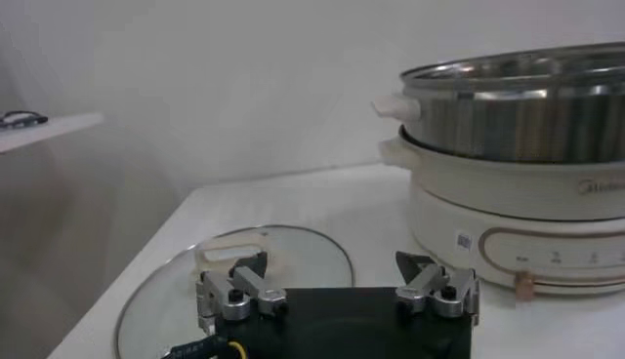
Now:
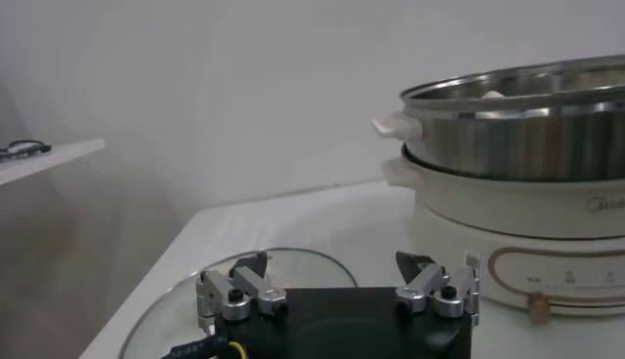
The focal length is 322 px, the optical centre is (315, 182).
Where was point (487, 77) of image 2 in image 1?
[489, 61]
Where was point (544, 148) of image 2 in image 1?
[539, 130]
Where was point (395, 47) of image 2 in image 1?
[398, 27]
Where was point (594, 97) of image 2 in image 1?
[592, 79]
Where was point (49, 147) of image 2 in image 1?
[46, 119]
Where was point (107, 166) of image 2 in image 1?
[105, 140]
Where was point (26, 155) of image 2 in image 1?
[23, 125]
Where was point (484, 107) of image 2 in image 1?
[483, 88]
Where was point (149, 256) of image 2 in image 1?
[147, 231]
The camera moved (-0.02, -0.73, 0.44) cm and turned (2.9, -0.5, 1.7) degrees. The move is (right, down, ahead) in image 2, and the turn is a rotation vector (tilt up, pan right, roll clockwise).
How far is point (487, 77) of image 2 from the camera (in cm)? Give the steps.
In image 1: (489, 61)
Lens distortion: small
Corrected for the turn = (489, 61) rotated by (-2.9, 0.5, -1.7) degrees = (486, 74)
Disparity in y = 74 - 77 = -3 px, too small to triangulate
Depth by eye ~ 47.5 cm
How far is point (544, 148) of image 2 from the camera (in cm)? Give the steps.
In image 1: (539, 130)
Lens distortion: small
Corrected for the turn = (539, 130) rotated by (-2.9, 0.5, -1.7) degrees = (540, 140)
Disparity in y = 140 - 148 = -8 px, too small to triangulate
Depth by eye ~ 25.4 cm
